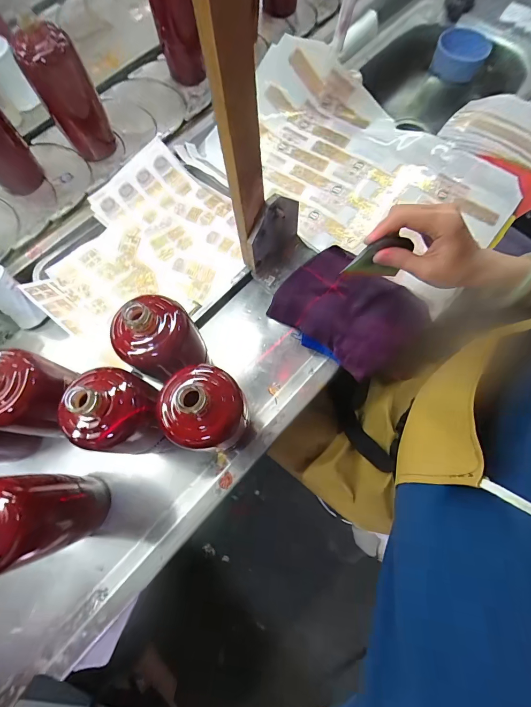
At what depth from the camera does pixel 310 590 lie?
38.89 inches

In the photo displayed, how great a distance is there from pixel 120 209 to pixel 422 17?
0.892m

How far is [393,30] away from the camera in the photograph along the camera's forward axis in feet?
2.598

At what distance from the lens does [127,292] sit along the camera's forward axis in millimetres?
518

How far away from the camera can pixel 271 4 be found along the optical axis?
2.220 ft

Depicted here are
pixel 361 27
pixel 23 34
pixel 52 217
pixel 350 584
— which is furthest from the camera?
pixel 350 584

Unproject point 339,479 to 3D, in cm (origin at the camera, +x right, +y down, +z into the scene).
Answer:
(12.1, 20.7, 52.8)

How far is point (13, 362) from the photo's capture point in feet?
1.064

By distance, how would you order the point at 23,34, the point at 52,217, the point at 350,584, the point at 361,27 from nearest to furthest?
1. the point at 23,34
2. the point at 52,217
3. the point at 361,27
4. the point at 350,584

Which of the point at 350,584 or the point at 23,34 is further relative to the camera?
the point at 350,584

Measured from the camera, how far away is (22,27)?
428 mm

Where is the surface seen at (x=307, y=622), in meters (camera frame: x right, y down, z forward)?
(0.123, 0.789, 0.945)

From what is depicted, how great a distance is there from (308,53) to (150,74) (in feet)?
1.043

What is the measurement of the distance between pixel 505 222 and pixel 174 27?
647 millimetres

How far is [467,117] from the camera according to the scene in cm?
63.9

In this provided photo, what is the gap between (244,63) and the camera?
26.5 centimetres

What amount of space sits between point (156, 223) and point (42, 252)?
7.36 inches

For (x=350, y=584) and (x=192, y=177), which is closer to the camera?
(x=192, y=177)

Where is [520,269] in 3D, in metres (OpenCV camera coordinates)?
(0.277, -0.092, 0.351)

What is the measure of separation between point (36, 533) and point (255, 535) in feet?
2.803

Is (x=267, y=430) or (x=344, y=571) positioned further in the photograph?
(x=344, y=571)

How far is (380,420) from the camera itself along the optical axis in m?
0.487

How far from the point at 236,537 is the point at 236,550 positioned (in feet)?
0.119
